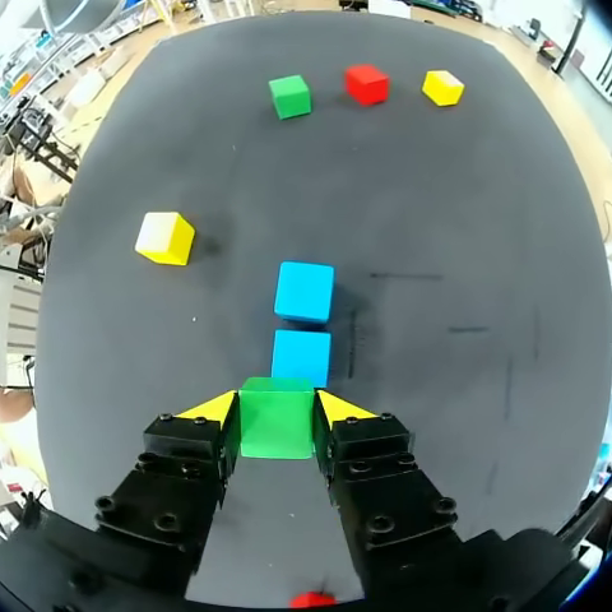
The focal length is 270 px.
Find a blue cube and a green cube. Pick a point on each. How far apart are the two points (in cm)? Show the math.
Blue cube: pixel (305, 283), depth ≈ 14.9 cm
Green cube: pixel (291, 89), depth ≈ 18.3 cm
Offset across the image ≈ 17.2 cm
Depth offset = 18.3 − 14.9 = 3.4 cm
Total distance = √(offset across the image² + depth offset²) = √(17.2² + 3.4²) = 17.5 cm
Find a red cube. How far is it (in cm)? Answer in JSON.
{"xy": [367, 83], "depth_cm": 17.7}
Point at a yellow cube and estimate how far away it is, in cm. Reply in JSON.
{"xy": [166, 235], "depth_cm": 16.8}
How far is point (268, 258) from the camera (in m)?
0.186
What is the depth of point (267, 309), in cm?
18.0
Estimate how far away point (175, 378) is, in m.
0.179
